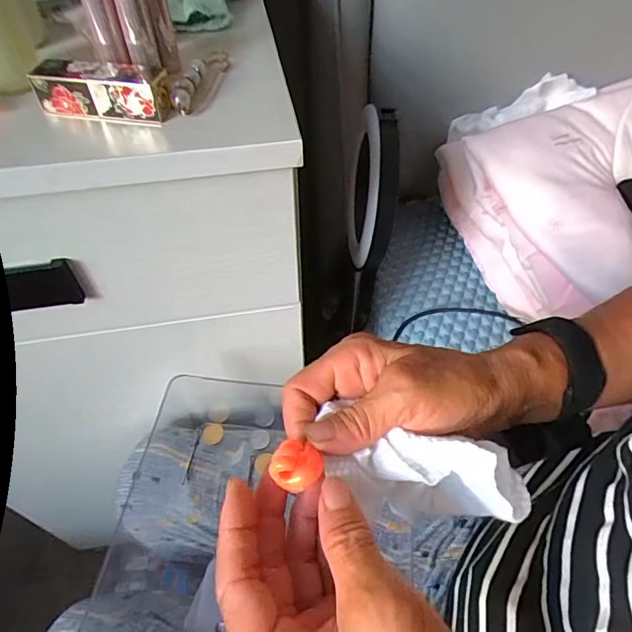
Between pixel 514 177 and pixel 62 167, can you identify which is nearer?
pixel 62 167

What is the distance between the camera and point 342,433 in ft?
0.77

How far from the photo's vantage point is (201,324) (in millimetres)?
398

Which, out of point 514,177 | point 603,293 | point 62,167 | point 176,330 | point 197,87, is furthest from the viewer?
point 514,177

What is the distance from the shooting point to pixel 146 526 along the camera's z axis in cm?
43.7

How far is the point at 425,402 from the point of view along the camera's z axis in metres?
0.23

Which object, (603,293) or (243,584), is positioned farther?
(603,293)

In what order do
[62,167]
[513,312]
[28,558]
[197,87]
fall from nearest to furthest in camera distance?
[62,167] < [197,87] < [513,312] < [28,558]

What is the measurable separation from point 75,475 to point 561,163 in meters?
0.64

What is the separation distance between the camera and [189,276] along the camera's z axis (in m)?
0.35

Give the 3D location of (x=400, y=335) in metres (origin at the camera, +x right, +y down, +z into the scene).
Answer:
(0.103, 0.023, 0.592)

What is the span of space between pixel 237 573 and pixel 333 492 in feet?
0.17

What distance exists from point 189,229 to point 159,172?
0.05 metres

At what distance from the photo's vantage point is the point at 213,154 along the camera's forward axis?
0.27 metres

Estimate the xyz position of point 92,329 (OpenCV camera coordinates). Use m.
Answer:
(-0.174, 0.010, 0.377)

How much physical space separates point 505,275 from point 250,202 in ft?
1.19

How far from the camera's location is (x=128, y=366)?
0.42 m

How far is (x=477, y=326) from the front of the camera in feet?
1.91

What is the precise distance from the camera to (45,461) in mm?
531

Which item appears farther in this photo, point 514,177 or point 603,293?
point 514,177

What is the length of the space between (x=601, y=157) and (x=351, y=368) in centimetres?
42.0

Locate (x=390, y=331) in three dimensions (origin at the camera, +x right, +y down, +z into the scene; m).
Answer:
(0.092, 0.019, 0.600)

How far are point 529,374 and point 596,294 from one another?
0.23 metres
